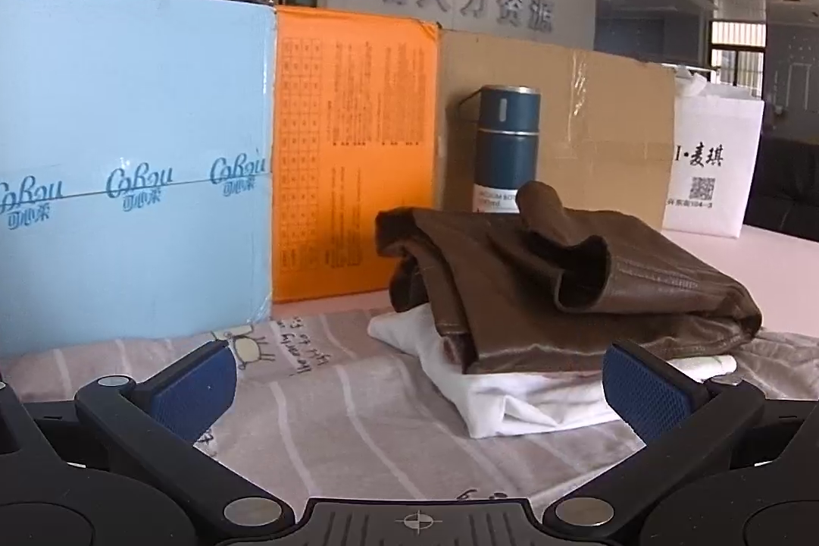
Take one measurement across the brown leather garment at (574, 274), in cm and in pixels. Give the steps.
True span ≈ 26.1 cm
Endpoints: (391, 299), (696, 258)
Span in pixels = sqrt((696 - 391)^2 + (299 - 258)^2) = 308 px
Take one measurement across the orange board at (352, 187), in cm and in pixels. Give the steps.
True span ≈ 28.2 cm
Endpoints: (350, 293), (357, 13)
Span in pixels = sqrt((357 - 350)^2 + (293 - 13)^2) = 280 px
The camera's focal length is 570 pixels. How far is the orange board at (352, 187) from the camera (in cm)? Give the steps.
Distance from the camera = focal length * true span / span in pixels = 570 * 28.2 / 280 = 57.4 cm
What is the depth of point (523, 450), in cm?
30.7
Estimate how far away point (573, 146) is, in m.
0.699
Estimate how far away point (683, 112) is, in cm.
84.3
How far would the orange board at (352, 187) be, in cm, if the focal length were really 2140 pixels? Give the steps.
Distance from the camera = focal length * true span / span in pixels = 2140 * 28.2 / 280 = 215.5 cm
